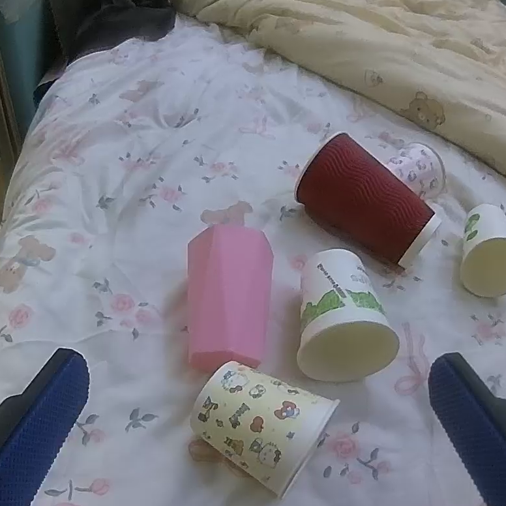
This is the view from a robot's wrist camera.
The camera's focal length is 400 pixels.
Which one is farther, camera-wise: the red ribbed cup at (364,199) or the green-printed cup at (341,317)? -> red ribbed cup
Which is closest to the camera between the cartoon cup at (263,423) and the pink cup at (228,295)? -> cartoon cup
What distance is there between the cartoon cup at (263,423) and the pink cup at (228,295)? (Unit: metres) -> 0.094
